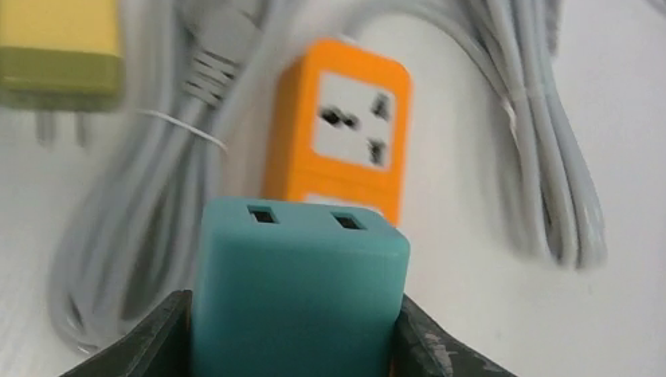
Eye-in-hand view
- Does the camera see the spot at pixel (661, 256) at a greater distance than the spot at pixel (228, 306)?
- yep
- Could you tell me how far apart the spot at pixel (228, 306) and the spot at pixel (211, 158) really are?
- approx. 11.1 cm
- Using depth, how far is the spot at pixel (336, 8) from the spot at pixel (341, 289)?
- approx. 19.0 cm
- Which object, the spot at pixel (341, 289) or the spot at pixel (32, 187), has more distance to the camera?
- the spot at pixel (32, 187)
- What is the distance between the camera and the spot at pixel (376, 293)?
- approx. 11.7 cm
